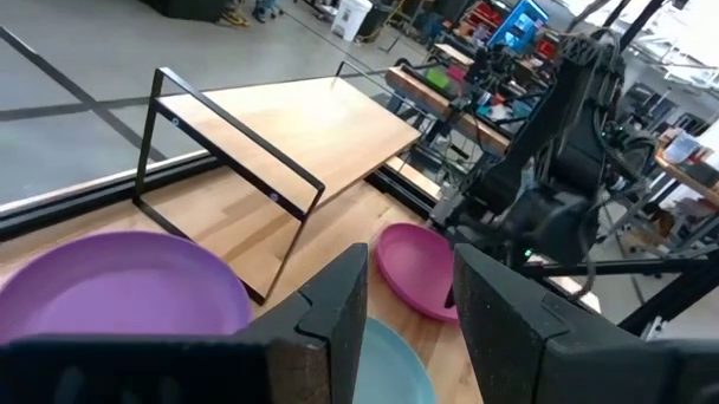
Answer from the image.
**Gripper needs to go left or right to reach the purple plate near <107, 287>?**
Left for the purple plate near <107, 287>.

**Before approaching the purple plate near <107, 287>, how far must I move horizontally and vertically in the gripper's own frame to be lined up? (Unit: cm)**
It's 26.8 centimetres to the left and 14.8 centimetres down.

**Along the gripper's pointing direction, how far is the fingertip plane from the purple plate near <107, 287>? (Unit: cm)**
About 20.7 centimetres, forward only.

